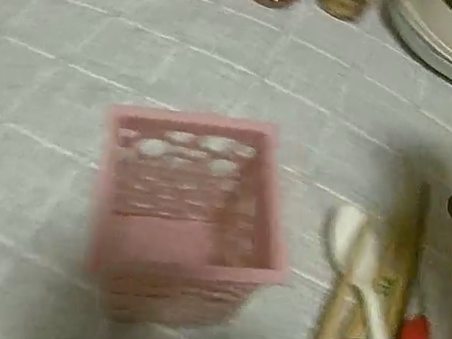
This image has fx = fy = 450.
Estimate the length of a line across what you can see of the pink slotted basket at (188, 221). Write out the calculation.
Physical size ≈ 7.4 cm
Opposite edges: (94, 209), (280, 231)
Size in pixels = √((280 − 94)² + (231 − 209)²) = 187 px
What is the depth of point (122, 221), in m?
0.272
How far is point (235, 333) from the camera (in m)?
0.262
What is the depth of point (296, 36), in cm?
38.7
